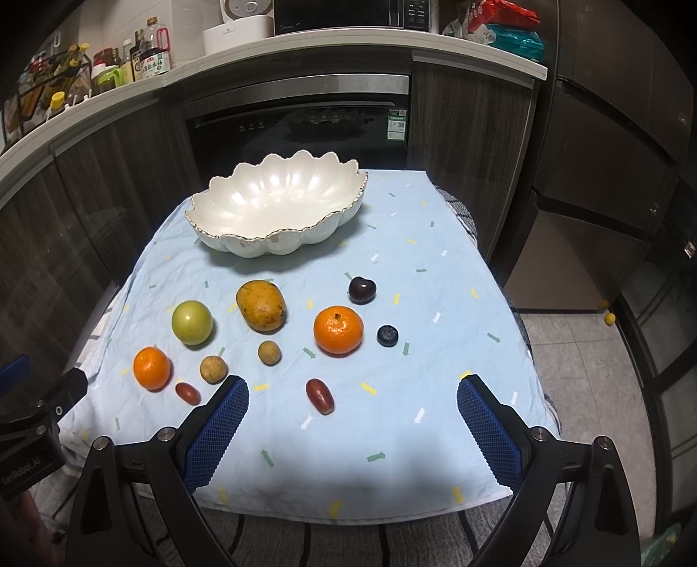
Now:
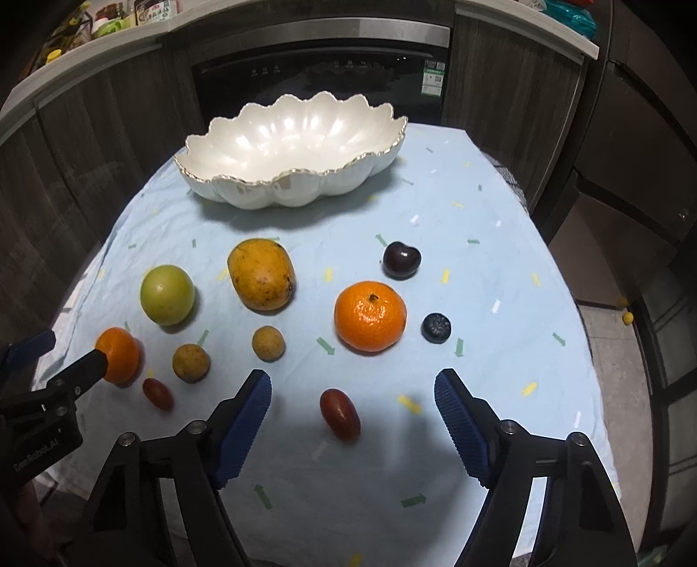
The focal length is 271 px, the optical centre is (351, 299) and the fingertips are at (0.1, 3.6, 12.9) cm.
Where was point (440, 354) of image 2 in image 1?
[391, 354]
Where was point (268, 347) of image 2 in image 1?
[269, 354]
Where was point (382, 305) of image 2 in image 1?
[343, 320]
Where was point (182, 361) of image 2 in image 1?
[208, 367]
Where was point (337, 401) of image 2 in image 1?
[317, 387]
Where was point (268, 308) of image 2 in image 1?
[268, 329]
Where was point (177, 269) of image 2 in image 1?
[200, 303]
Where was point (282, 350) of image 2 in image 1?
[279, 356]
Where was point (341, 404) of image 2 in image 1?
[320, 388]
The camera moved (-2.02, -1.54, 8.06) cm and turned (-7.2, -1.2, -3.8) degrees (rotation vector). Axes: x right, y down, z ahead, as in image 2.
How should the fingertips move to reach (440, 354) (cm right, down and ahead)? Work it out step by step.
Match in image 1: (391, 354)
Lens distortion: too large to triangulate
Estimated depth ~ 17.6 cm
Right of the camera ~ 6.1 cm
Down from the camera ~ 3.8 cm
Offset = (right, down, depth) - fingertips = (6.1, 3.8, 17.6) - (0.1, 3.6, 12.9) = (6.0, 0.2, 4.7) cm
Would the fingertips close on that exact spot? no
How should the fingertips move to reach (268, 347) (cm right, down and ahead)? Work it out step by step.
Match in image 1: (269, 354)
Lens distortion: small
Without the rotation = (269, 354) rotated by (7.2, 1.2, 3.8) degrees = (274, 314)
Shift in y = 314 - 347 = -33 px
Pixels from centre = 314 - 299 = 15 px
Depth = (focal length * move down - pixels from centre * move ahead) / shift = (271 * (-1.54) - 15 * 8.06) / (-33) = (-417.34 - 120.9) / (-33) = -538.24 / (-33) = 16.3 cm
Right of the camera ~ -5.2 cm
Down from the camera ~ 3.0 cm
Offset = (right, down, depth) - fingertips = (-5.2, 3.0, 16.3) - (0.1, 3.6, 12.9) = (-5.3, -0.6, 3.4) cm
Would the fingertips close on that exact spot? no
